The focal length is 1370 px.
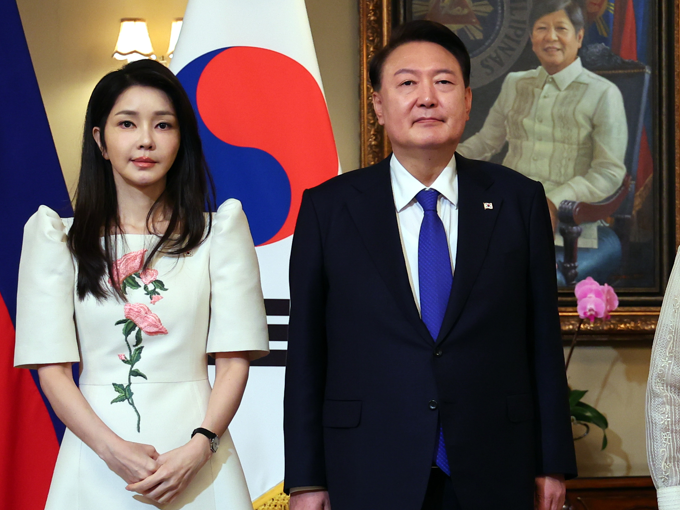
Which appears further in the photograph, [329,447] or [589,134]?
[589,134]

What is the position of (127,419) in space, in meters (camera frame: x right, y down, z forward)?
(-0.37, 0.29, 2.45)

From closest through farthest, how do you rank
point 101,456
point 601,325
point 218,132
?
point 101,456
point 218,132
point 601,325

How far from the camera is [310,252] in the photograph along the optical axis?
2497 mm

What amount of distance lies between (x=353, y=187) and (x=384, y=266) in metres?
0.17

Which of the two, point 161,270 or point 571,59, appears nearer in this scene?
point 161,270

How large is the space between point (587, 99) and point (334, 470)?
2.40 m

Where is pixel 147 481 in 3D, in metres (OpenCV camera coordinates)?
(-0.32, 0.39, 2.37)

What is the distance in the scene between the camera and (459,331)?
2394 millimetres

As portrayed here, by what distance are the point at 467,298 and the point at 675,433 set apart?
0.49 meters

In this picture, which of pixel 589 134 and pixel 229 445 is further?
pixel 589 134

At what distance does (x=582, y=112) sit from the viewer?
449 centimetres

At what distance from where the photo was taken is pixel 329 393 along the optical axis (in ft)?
8.05

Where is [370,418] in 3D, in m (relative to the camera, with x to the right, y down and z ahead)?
(0.05, 0.29, 2.40)

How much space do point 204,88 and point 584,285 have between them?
1.23m

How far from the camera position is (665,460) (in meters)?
2.50

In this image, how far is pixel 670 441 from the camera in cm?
250

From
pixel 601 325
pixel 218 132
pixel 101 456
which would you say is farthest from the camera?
pixel 601 325

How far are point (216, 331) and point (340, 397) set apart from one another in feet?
0.85

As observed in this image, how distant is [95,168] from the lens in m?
2.56

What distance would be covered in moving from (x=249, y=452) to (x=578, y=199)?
153 centimetres

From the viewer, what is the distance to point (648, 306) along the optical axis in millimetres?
4382

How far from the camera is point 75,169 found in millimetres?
4627
